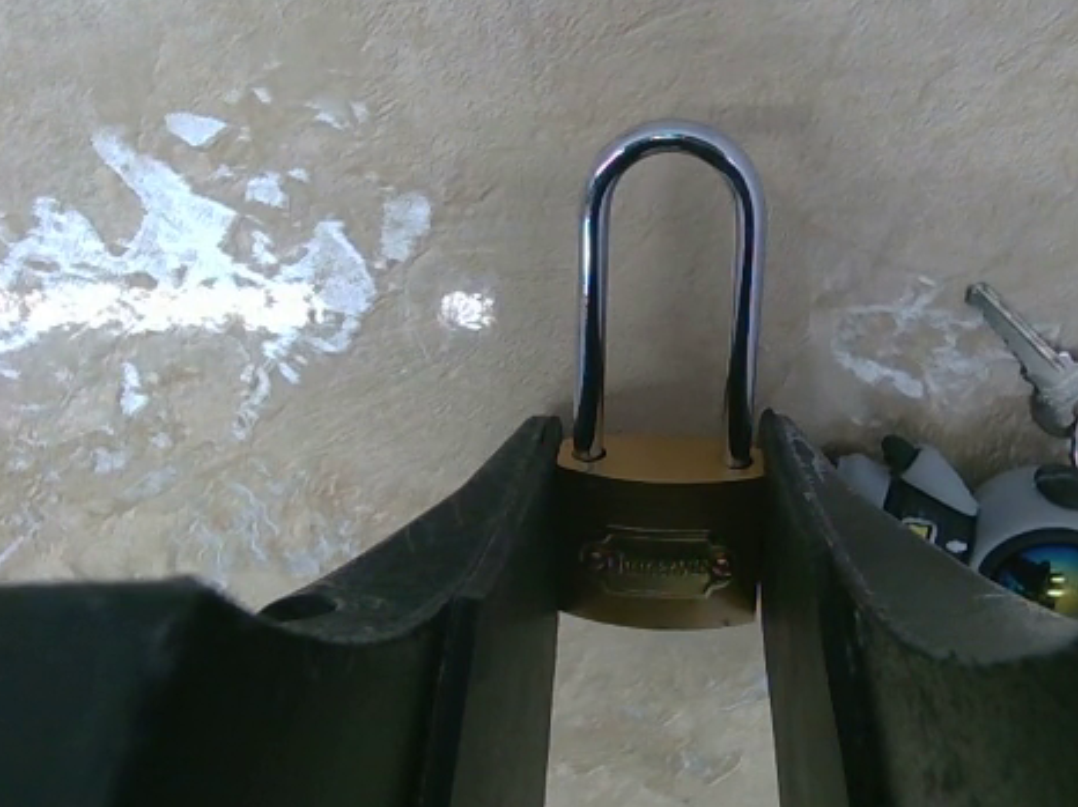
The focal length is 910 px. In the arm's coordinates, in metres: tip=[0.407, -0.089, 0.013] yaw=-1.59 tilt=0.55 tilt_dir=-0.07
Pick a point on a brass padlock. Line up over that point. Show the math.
Brass padlock: at (660, 514)
Where the gripper would land: (662, 435)
Offset right in the image ≈ -0.001 m
Offset up in the image ≈ -0.002 m
Image right, in the arm's axes = (cos(yaw), sin(yaw)) = (cos(-1.59), sin(-1.59)) = (-0.019, -1.000)
Image up, in the arm's axes = (-sin(yaw), cos(yaw)) = (1.000, -0.019)
Move = offset right × image right + offset up × image up = -0.001 × (-0.019, -1.000) + (-0.002) × (1.000, -0.019) = (-0.002, 0.001) m
New position = tip + move = (0.407, -0.089) + (-0.002, 0.001) = (0.405, -0.088) m
Length of the move = √((-0.002)² + 0.001²) = 0.002 m
Lined up before moving (within 0.02 m)? 0.002 < 0.02, so yes
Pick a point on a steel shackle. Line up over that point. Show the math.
Steel shackle: at (660, 137)
Where the gripper would land: (662, 435)
Offset right in the image ≈ 0.000 m
Offset up in the image ≈ 0.049 m
Image right, in the arm's axes = (cos(yaw), sin(yaw)) = (cos(-1.59), sin(-1.59)) = (-0.019, -1.000)
Image up, in the arm's axes = (-sin(yaw), cos(yaw)) = (1.000, -0.019)
Move = offset right × image right + offset up × image up = 0.000 × (-0.019, -1.000) + 0.049 × (1.000, -0.019) = (0.049, -0.001) m
New position = tip + move = (0.407, -0.089) + (0.049, -0.001) = (0.456, -0.090) m
Length of the move = √(0.049² + (-0.001)²) = 0.049 m
Lined up before moving (within 0.02 m)? 0.049 ≥ 0.02, so no
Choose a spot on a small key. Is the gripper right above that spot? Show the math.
Small key: at (1065, 387)
Where the gripper would land: (662, 435)
Offset right in the image ≈ 0.068 m
Offset up in the image ≈ 0.006 m
Image right, in the arm's axes = (cos(yaw), sin(yaw)) = (cos(-1.59), sin(-1.59)) = (-0.019, -1.000)
Image up, in the arm's axes = (-sin(yaw), cos(yaw)) = (1.000, -0.019)
Move = offset right × image right + offset up × image up = 0.068 × (-0.019, -1.000) + 0.006 × (1.000, -0.019) = (0.005, -0.068) m
New position = tip + move = (0.407, -0.089) + (0.005, -0.068) = (0.412, -0.157) m
Length of the move = √(0.005² + (-0.068)²) = 0.068 m
Lined up (within 0.02 m)? 0.068 ≥ 0.02, so no
